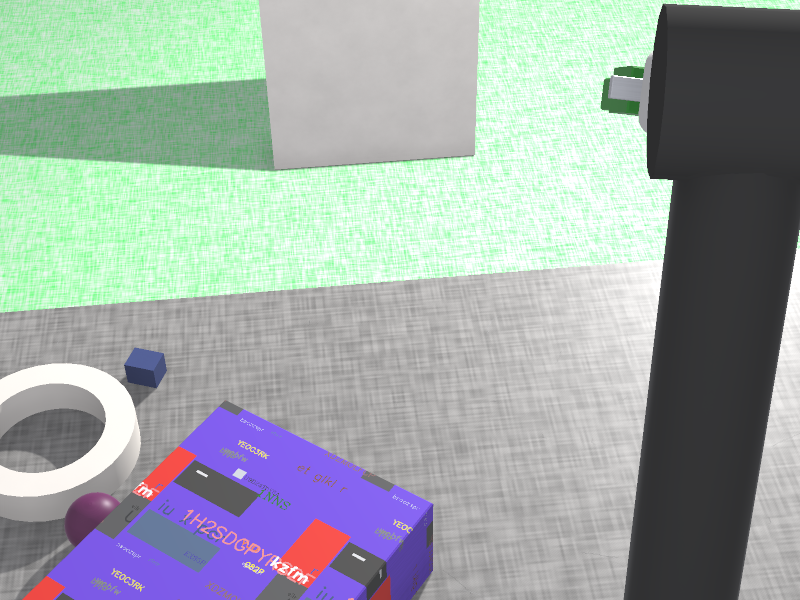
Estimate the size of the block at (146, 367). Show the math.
Physical span ≈ 2.7 cm
Edges: (125, 363), (165, 372)
Apparent span = √((165 - 125)² + (372 - 363)²) = 41 px
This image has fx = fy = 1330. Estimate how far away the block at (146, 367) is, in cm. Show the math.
Distance from the camera = focal length · physical span / apparent span = 1330 · 2.7 / 41 = 87.6 cm
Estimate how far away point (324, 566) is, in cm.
70.6
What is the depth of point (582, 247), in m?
2.078
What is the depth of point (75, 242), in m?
2.102
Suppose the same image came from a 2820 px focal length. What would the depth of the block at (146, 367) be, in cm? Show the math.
Distance from the camera = focal length · physical span / apparent span = 2820 · 2.7 / 41 = 185.7 cm
